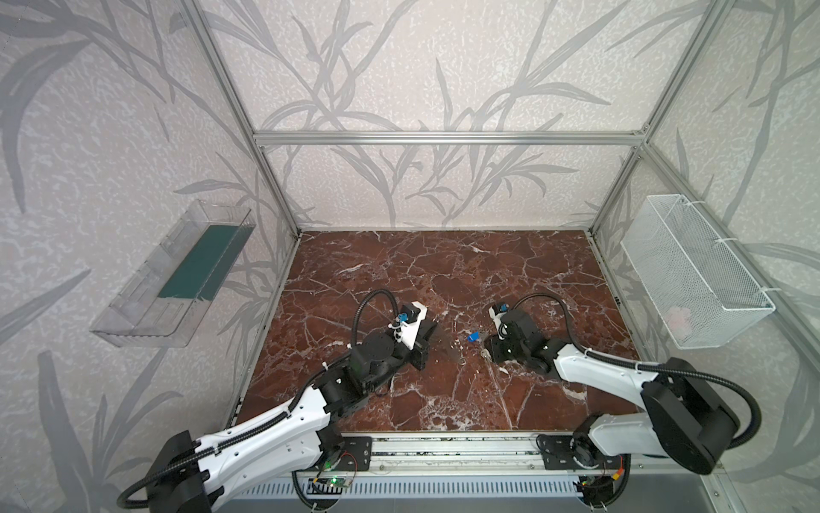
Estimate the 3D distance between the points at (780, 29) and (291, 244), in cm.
144.9
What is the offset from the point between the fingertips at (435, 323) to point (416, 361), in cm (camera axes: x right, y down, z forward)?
-4.1, 6.2, -7.6
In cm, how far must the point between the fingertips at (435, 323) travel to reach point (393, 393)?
26.4
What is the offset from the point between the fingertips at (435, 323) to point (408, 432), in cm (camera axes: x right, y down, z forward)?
-6.7, 28.6, 5.9
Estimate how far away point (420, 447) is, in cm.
77.2
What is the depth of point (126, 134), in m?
0.585
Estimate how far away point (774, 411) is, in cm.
63.0
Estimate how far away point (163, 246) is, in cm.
66.3
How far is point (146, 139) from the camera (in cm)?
63.0
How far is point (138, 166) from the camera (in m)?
0.613
